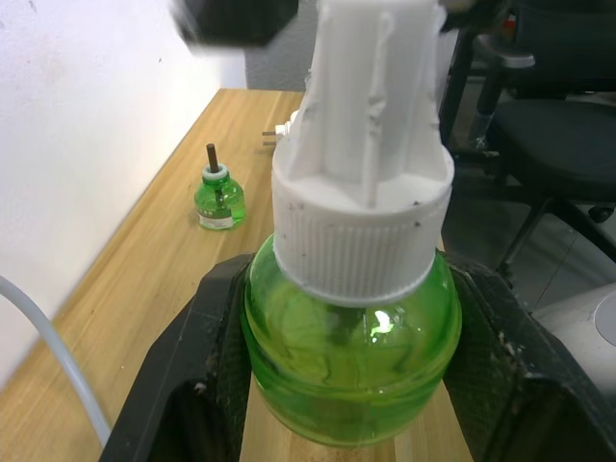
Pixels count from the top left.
- Estimate the distance that separates the spot at (173, 373) and the capped green bottle at (351, 327).
- 29 mm
- From the camera, how far is the capped green bottle at (351, 327)?
a: 124 mm
b: 62 mm
c: 31 mm
- b
- Out of the spot at (605, 289) and the spot at (173, 373), which one is the farther away?
a: the spot at (605, 289)
b: the spot at (173, 373)
- a
